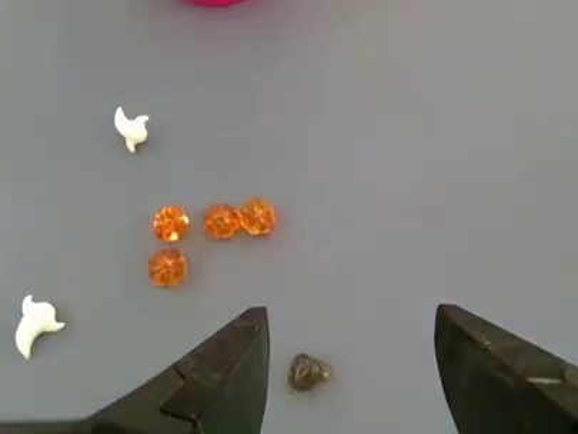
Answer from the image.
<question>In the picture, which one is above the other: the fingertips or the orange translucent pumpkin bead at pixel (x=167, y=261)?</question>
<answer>the orange translucent pumpkin bead at pixel (x=167, y=261)</answer>
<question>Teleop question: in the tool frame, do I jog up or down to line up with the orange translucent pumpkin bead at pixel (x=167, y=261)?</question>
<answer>down</answer>
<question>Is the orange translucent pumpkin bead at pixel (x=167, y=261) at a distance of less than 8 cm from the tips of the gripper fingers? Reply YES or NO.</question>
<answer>NO</answer>
